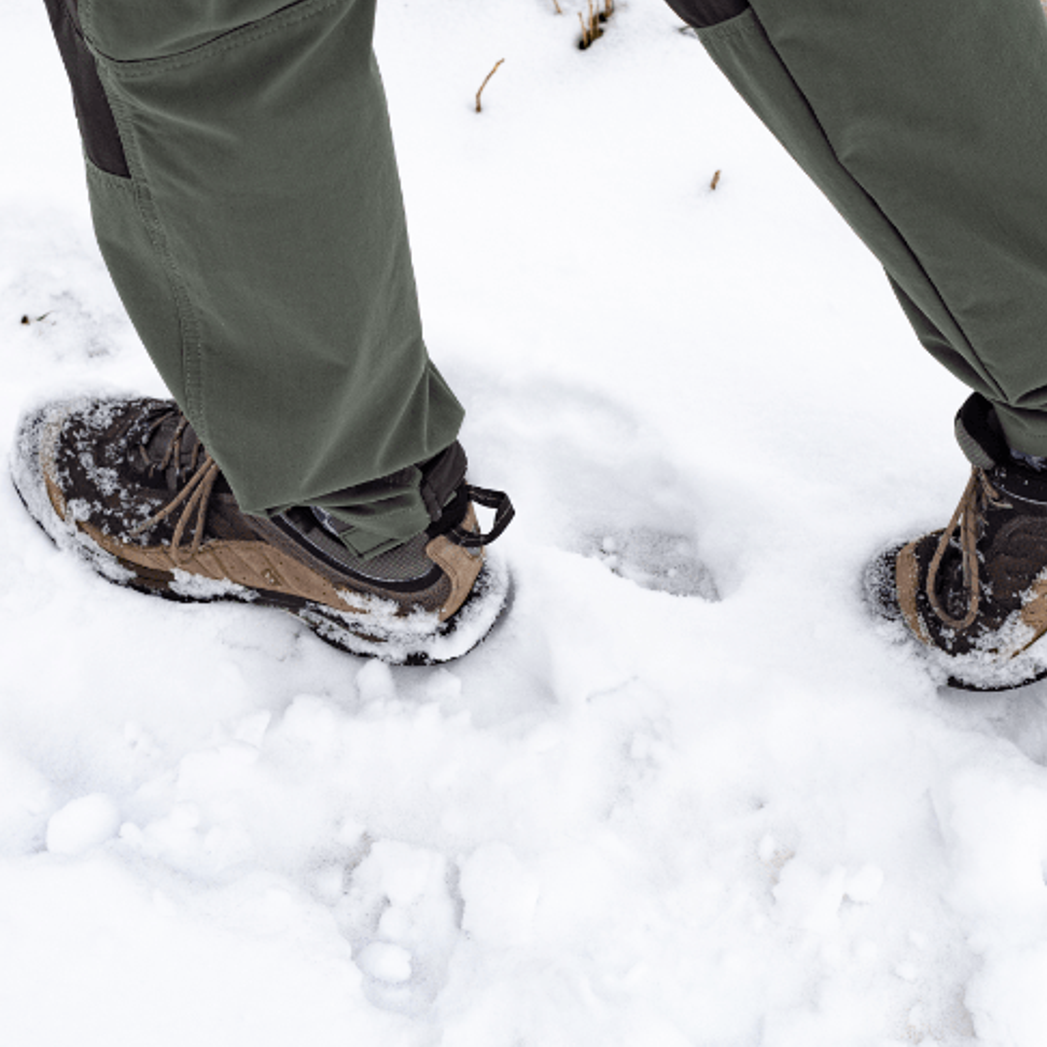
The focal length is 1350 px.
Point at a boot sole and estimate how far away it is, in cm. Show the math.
Position in the image: (313, 615)
Edges: (20, 498), (477, 645)
Apparent size = √((477 − 20)² + (645 − 498)²) = 480 px
Actual size ≈ 27.0 cm
Depth = focal length × actual size ÷ apparent size = 1350 × 27.0 ÷ 480 = 75.9 cm
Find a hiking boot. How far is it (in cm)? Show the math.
Position in the image: (255, 559)
Edges: (14, 459), (500, 610)
Apparent size = √((500 − 14)² + (610 − 459)²) = 509 px
Actual size ≈ 28.7 cm
Depth = focal length × actual size ÷ apparent size = 1350 × 28.7 ÷ 509 = 76.1 cm
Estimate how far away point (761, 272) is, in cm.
91.4
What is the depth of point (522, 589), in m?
0.787
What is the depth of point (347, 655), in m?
0.773
